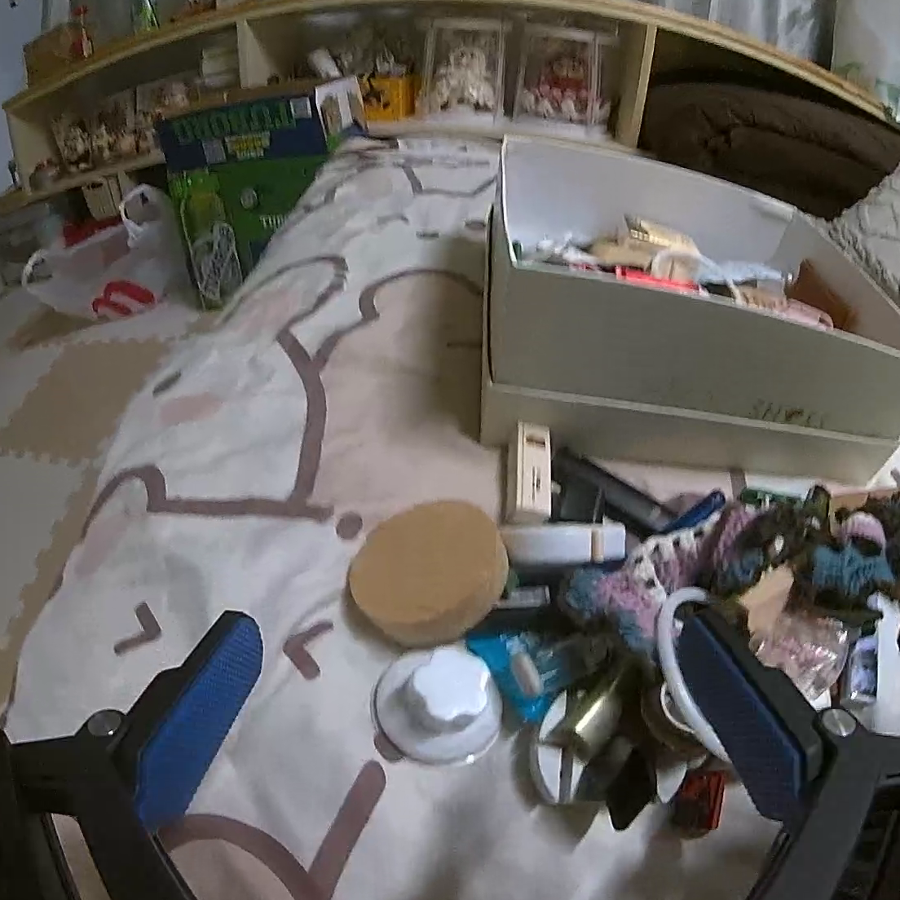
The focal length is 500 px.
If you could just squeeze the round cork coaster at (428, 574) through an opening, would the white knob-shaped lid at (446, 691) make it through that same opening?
Yes.
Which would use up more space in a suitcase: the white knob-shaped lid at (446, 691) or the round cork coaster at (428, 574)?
The round cork coaster.
